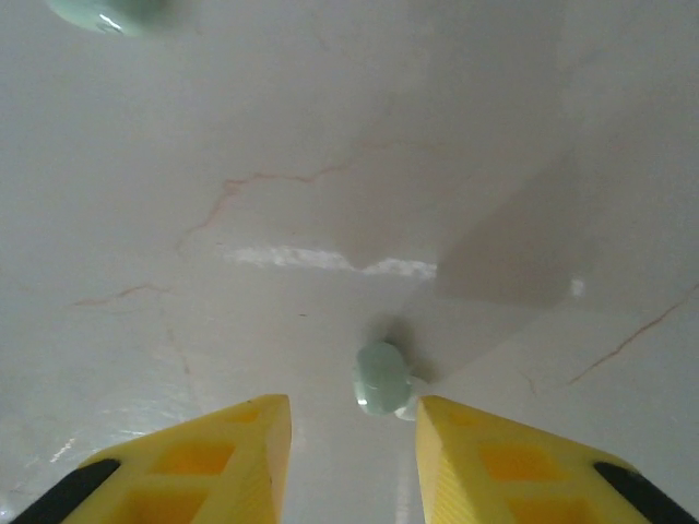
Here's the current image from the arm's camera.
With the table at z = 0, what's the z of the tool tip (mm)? 31
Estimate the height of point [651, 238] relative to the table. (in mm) 0
